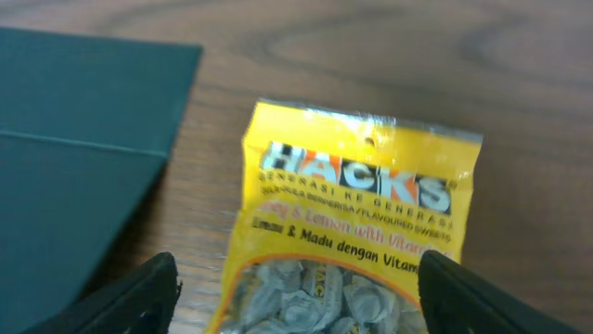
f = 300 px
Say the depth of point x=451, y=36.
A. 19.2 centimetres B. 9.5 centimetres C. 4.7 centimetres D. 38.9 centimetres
A. 19.2 centimetres
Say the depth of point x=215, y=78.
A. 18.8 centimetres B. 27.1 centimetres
A. 18.8 centimetres
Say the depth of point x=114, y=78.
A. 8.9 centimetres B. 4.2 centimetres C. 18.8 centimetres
C. 18.8 centimetres
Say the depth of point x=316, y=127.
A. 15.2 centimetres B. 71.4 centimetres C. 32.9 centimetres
A. 15.2 centimetres
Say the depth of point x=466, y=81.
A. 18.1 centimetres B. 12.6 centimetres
A. 18.1 centimetres
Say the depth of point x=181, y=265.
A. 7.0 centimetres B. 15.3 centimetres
B. 15.3 centimetres
